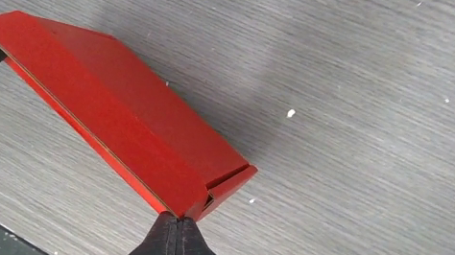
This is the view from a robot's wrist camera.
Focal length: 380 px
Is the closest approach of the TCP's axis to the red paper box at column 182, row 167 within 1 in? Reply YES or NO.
YES
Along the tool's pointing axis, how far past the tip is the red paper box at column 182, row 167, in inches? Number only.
0.8
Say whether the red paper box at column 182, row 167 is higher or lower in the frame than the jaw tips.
higher
